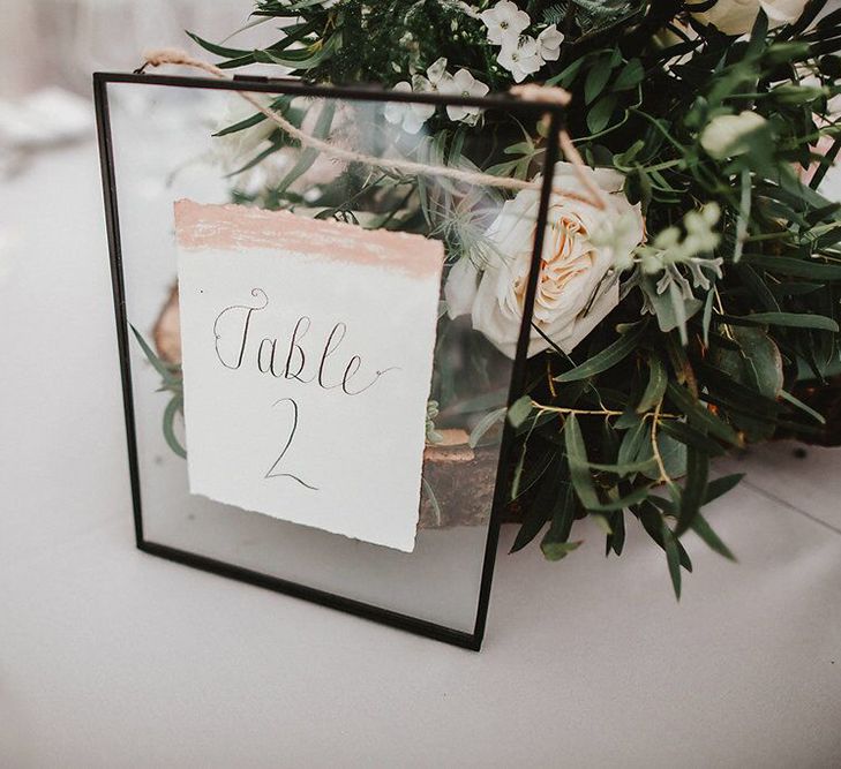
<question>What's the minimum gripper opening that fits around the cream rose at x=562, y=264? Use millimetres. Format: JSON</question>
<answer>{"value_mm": 80}</answer>
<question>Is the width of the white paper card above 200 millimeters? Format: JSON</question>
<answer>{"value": false}</answer>
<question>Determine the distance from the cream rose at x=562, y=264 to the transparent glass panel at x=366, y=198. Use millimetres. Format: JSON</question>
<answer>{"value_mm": 92}</answer>
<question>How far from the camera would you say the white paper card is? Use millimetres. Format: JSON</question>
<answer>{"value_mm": 475}</answer>
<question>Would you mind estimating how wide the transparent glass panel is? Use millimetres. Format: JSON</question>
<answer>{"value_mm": 176}</answer>
